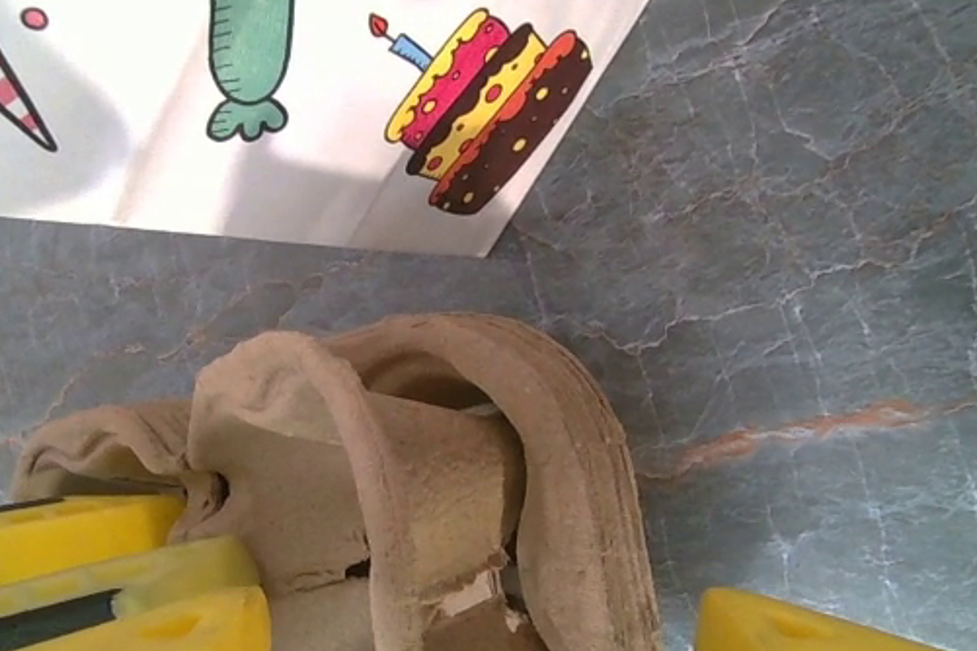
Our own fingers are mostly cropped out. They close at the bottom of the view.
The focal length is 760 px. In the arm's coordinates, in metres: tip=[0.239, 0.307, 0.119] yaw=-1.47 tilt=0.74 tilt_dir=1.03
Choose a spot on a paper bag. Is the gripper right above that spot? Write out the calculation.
Paper bag: at (601, 550)
Spot straight below the gripper: (744, 479)
Offset right in the image ≈ -0.006 m
Offset up in the image ≈ -0.002 m
Image right, in the arm's axes = (cos(yaw), sin(yaw)) = (cos(-1.47), sin(-1.47)) = (0.101, -0.995)
Image up, in the arm's axes = (-sin(yaw), cos(yaw)) = (0.995, 0.101)
Move = offset right · image right + offset up · image up = -0.006 · (0.101, -0.995) + (-0.002) · (0.995, 0.101) = (-0.003, 0.006) m
Target = tip + move = (0.239, 0.307) + (-0.003, 0.006) = (0.236, 0.313) m
Distance to move = √((-0.003)² + 0.006²) = 0.007 m
Lined up (within 0.02 m)? 0.007 < 0.02, so yes
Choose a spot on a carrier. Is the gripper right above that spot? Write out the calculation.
Carrier: at (435, 521)
Spot straight below the gripper: (744, 479)
Offset right in the image ≈ -0.024 m
Offset up in the image ≈ 0.005 m, after correcting for the viewing angle (in raw pixels, the point is below the landing spot)
Image right, in the arm's axes = (cos(yaw), sin(yaw)) = (cos(-1.47), sin(-1.47)) = (0.101, -0.995)
Image up, in the arm's axes = (-sin(yaw), cos(yaw)) = (0.995, 0.101)
Move = offset right · image right + offset up · image up = -0.024 · (0.101, -0.995) + 0.005 · (0.995, 0.101) = (0.003, 0.024) m
Target = tip + move = (0.239, 0.307) + (0.003, 0.024) = (0.242, 0.331) m
Distance to move = √(0.003² + 0.024²) = 0.024 m
Lined up (within 0.02 m)? 0.024 ≥ 0.02, so no
